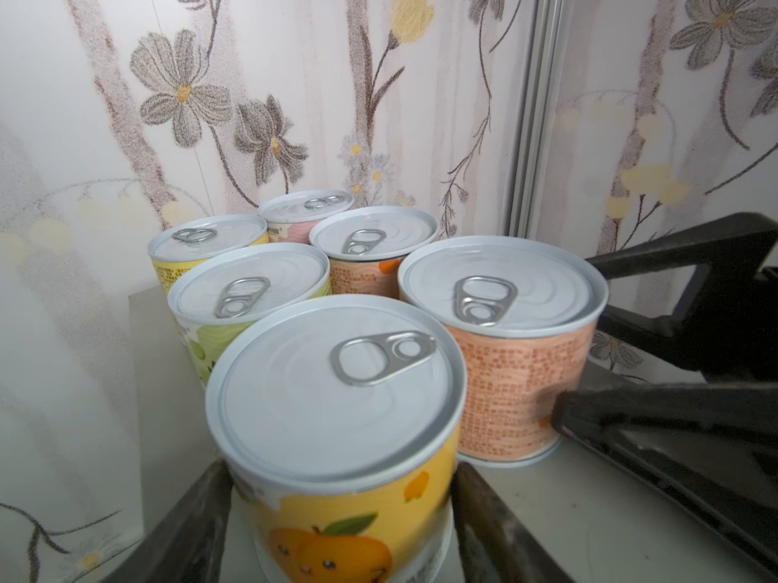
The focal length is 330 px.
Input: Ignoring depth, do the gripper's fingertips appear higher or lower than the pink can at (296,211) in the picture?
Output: lower
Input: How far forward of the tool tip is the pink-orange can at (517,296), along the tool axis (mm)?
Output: 44
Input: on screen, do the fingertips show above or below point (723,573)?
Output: above
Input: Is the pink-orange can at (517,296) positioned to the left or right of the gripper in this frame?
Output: right
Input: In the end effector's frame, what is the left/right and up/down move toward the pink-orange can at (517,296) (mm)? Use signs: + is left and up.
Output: -66, 31
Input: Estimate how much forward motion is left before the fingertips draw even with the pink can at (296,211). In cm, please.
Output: 18.2
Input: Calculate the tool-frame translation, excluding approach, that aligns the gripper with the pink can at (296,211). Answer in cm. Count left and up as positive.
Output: 3.0, 2.6
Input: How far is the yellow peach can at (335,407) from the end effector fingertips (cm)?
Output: 2.3
